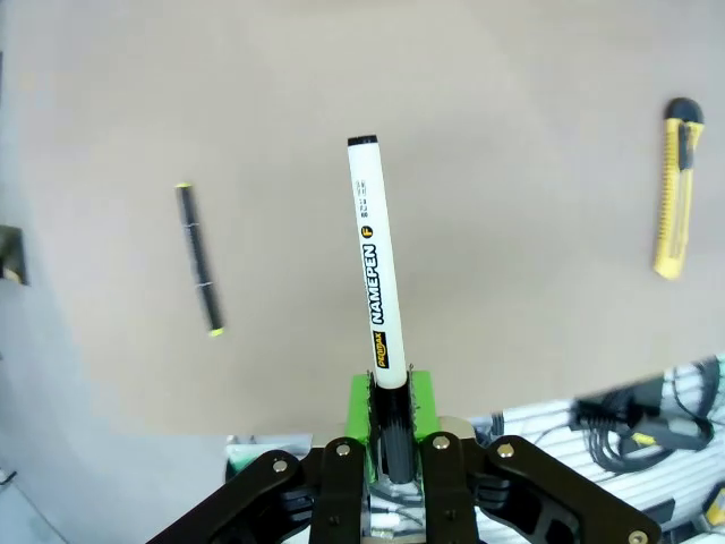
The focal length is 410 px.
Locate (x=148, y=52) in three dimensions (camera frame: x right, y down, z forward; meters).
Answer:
(-0.180, -0.190, 0.280)

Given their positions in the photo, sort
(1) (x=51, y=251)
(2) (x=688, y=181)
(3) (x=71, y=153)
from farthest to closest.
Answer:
1. (1) (x=51, y=251)
2. (3) (x=71, y=153)
3. (2) (x=688, y=181)

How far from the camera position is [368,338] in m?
0.332

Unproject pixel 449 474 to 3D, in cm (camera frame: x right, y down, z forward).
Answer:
(2.2, 5.0, 9.5)

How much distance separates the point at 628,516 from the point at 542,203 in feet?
0.806

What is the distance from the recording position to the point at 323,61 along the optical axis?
267 mm

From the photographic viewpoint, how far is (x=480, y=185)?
0.280 m

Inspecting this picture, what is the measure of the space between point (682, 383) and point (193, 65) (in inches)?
27.50

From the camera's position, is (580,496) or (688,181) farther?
(688,181)

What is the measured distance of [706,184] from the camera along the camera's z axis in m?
0.246

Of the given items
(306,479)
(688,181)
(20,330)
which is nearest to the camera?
(306,479)

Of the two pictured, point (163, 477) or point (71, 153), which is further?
point (163, 477)

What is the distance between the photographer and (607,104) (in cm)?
24.4

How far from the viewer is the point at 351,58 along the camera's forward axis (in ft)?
0.864

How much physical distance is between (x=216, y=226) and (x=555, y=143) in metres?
0.270

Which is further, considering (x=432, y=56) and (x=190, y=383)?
(x=190, y=383)

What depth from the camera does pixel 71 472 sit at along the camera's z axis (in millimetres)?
1793

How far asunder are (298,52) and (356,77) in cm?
4.8

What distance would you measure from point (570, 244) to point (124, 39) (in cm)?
41.4

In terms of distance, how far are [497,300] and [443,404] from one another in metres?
0.105

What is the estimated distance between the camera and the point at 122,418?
0.417m

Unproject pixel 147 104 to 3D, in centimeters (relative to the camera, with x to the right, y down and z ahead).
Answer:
(-18.1, -14.6, 29.5)

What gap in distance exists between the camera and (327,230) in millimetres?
308
